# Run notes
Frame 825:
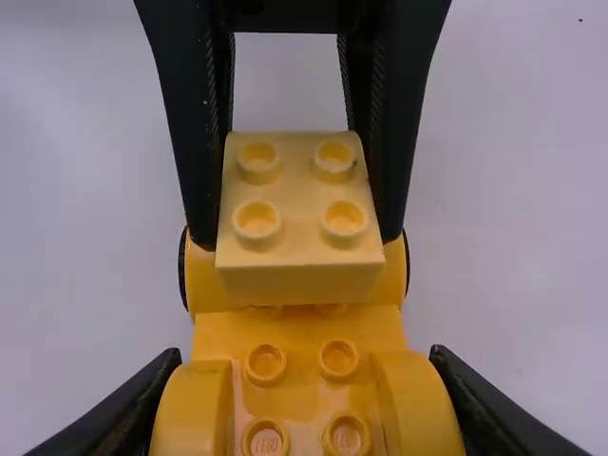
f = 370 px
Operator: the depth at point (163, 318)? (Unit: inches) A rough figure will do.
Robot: 4
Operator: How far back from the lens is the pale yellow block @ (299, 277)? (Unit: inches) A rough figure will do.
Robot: 3
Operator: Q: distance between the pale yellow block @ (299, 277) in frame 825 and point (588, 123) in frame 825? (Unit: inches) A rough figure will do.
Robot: 8
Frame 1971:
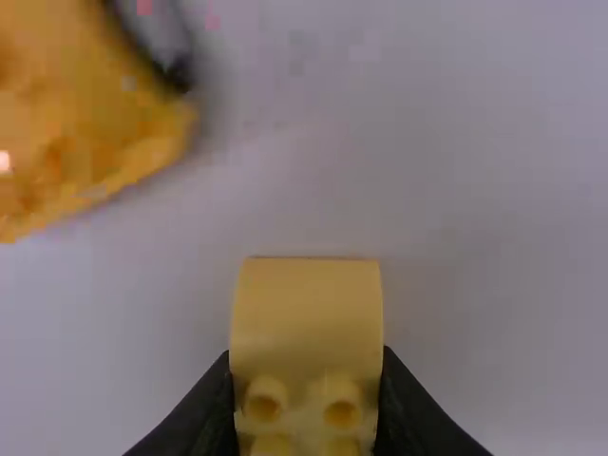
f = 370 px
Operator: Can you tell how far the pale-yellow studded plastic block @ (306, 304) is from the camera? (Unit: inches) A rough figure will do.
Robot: 3
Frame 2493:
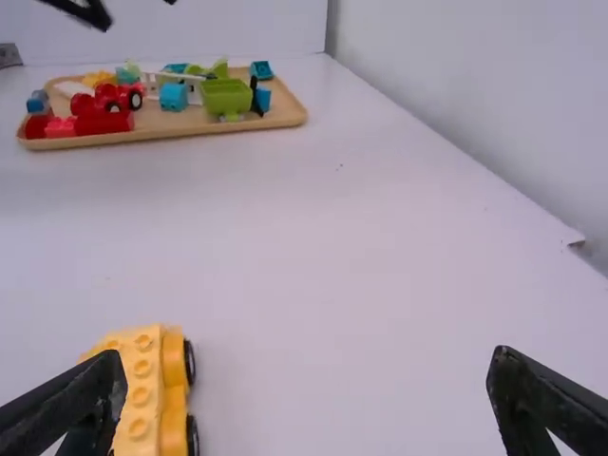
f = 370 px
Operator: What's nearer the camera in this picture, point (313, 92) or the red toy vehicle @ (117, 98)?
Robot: red toy vehicle @ (117, 98)
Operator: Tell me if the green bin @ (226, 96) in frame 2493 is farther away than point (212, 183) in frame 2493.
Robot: Yes.
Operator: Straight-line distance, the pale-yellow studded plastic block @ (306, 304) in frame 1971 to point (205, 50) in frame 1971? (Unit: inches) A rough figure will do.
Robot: 2
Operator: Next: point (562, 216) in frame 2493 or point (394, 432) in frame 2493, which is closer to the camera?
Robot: point (394, 432) in frame 2493
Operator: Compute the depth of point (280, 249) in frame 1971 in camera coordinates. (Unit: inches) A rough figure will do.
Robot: 3
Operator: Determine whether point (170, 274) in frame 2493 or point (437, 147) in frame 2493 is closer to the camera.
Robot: point (170, 274) in frame 2493
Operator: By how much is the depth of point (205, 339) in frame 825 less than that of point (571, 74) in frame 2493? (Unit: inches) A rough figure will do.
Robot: 11
